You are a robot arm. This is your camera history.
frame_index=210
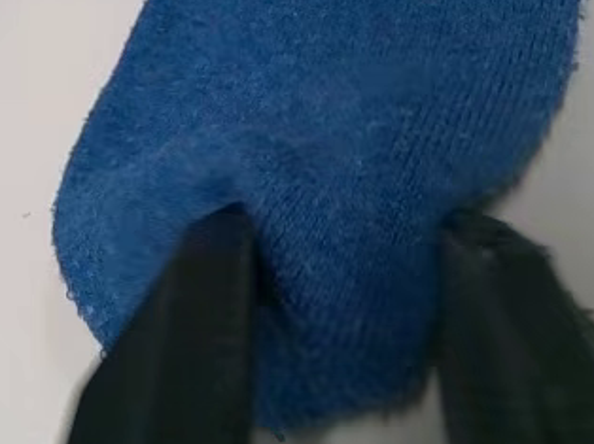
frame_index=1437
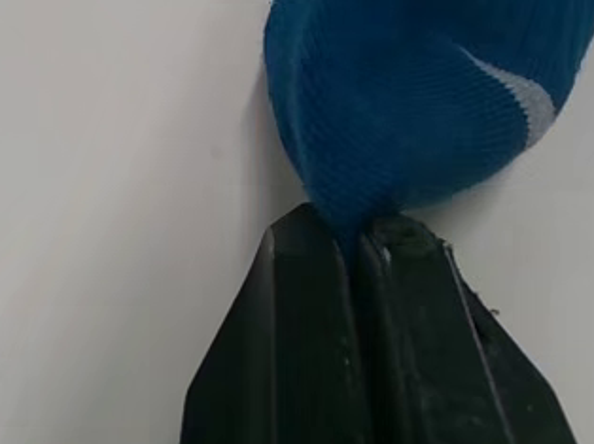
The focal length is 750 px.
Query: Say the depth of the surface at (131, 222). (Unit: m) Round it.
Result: 0.13
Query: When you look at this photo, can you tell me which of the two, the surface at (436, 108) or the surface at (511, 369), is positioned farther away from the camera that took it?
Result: surface at (436, 108)
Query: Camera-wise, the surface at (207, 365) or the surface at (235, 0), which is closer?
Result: surface at (207, 365)
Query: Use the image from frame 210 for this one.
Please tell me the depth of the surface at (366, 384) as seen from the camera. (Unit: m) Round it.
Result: 0.09
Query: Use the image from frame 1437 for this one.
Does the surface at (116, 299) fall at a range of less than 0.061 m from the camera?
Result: no
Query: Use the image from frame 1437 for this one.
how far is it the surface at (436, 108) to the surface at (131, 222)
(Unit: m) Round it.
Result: 0.05
